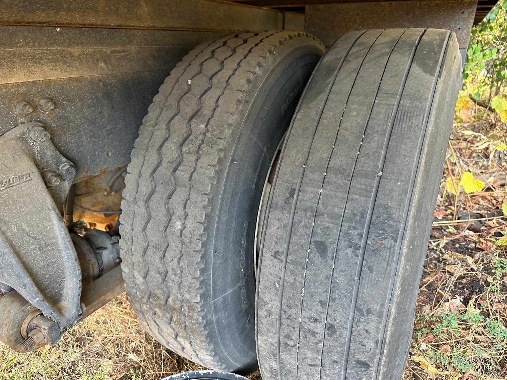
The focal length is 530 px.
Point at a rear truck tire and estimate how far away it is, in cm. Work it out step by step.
Pixel: (208, 191)
Endpoints: (175, 350), (244, 34)
Size in the image = √((244 - 175)² + (350 - 34)²) = 323 px
Real size ≈ 96.0 cm
Distance = focal length × real size / size in the image = 530 × 96.0 / 323 = 157.5 cm
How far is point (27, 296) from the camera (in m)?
1.468
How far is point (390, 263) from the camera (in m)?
1.351
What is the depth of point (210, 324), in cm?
159.7
